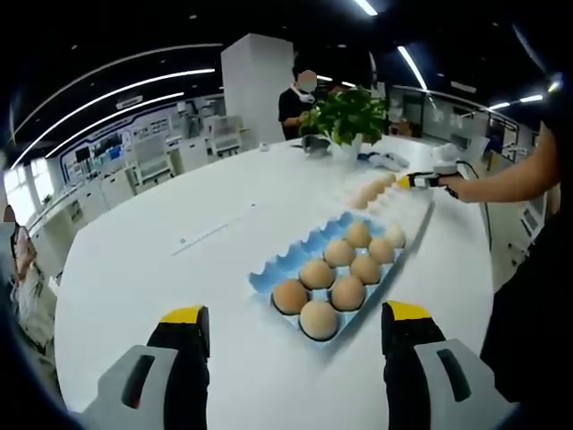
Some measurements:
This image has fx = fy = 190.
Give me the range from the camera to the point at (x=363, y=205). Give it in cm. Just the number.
37.0
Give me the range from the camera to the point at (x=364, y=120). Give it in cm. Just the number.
60.5
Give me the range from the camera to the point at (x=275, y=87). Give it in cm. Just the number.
259.4
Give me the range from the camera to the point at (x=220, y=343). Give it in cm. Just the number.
18.5
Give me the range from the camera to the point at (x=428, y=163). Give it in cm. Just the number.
77.0
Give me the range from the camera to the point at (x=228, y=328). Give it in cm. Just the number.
20.5
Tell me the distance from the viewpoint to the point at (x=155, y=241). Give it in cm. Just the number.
36.5
